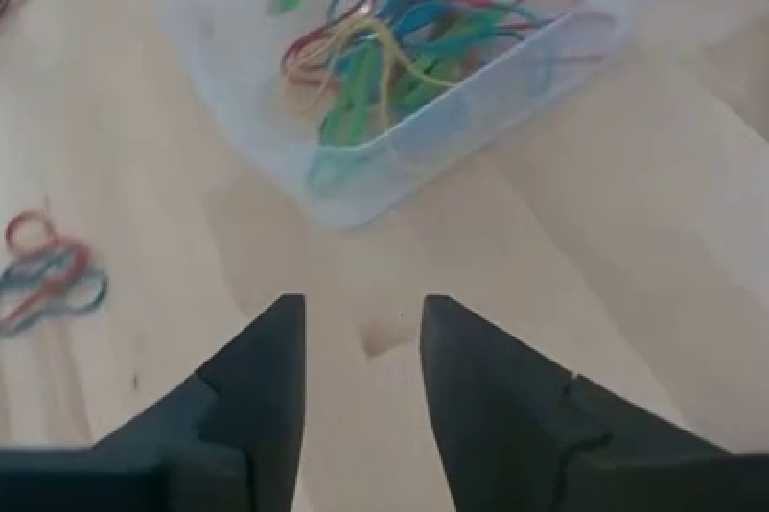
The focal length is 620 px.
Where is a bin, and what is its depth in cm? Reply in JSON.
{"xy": [367, 175], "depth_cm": 31.2}
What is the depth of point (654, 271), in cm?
24.6
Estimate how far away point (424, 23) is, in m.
0.305
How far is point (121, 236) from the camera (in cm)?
35.6
